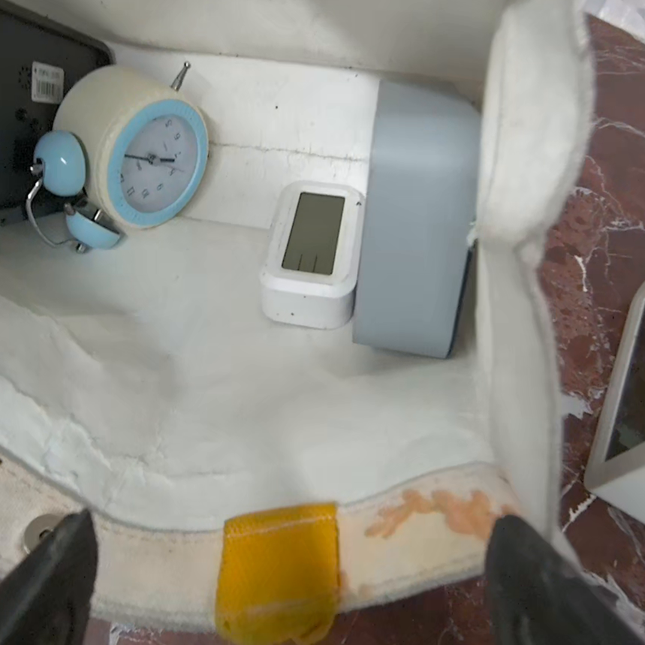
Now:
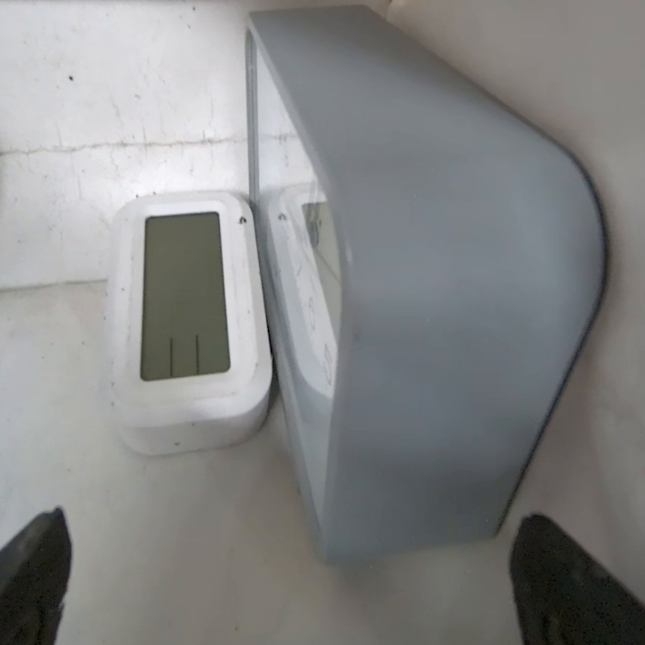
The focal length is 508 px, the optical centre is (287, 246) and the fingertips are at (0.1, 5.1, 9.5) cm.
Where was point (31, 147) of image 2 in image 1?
[243, 144]
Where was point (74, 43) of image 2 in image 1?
[283, 87]
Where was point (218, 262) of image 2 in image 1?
[338, 222]
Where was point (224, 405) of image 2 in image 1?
[324, 290]
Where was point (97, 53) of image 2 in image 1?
[295, 95]
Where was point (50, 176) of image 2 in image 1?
[250, 163]
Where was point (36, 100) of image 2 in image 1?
[254, 117]
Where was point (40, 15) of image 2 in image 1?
[270, 69]
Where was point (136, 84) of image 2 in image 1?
[312, 116]
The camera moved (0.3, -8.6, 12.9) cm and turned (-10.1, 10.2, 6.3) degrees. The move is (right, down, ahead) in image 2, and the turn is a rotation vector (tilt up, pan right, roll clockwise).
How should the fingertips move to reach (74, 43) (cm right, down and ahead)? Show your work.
Match in image 1: (283, 87)
Lens distortion: small
With the camera's turn undone = (283, 87) rotated by (10.1, -10.2, -6.3) degrees = (163, -16)
Disparity in x = 163 − 74 = 89 px
Pixels from centre = 163 − 287 = -124 px
Depth = (focal length × move right − pixels from centre × move ahead) ÷ disparity = (508 × 0.3 − (-124) × 12.9) ÷ 89 = (152.4 − (-1599.6)) ÷ 89 = 1752 ÷ 89 = 19.7 cm
Right of the camera ≈ -8.2 cm
Down from the camera ≈ -7.3 cm
Offset = (right, down, depth) − fingertips = (-8.2, -7.3, 19.7) − (0.1, 5.1, 9.5) = (-8.3, -12.4, 10.2) cm
Between the fingers? no
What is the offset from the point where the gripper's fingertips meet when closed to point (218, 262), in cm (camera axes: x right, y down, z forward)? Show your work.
Match in image 1: (338, 222)
Lens distortion: small
With the camera's turn undone = (338, 222) rotated by (10.1, -10.2, -6.3) degrees = (239, 130)
Disparity in y = 130 − 262 = -132 px
Pixels from centre = 130 − 246 = -116 px
Depth = (focal length × move down − pixels from centre × move ahead) ÷ disparity = (508 × (-8.6) − (-116) × 12.9) ÷ (-132) = (-4368.8 − (-1496.4)) ÷ (-132) = -2872.4 ÷ (-132) = 21.8 cm
Right of the camera = (x − centre x) × depth ÷ focal length = (218 − 287) × 21.8 ÷ 508 = -3.0 cm
Down from the camera = (y − centre y) × depth ÷ focal length = (262 − 246) × 21.8 ÷ 508 = 0.7 cm
Offset = (right, down, depth) − fingertips = (-3.0, 0.7, 21.8) − (0.1, 5.1, 9.5) = (-3.1, -4.4, 12.3) cm
Between the fingers? no
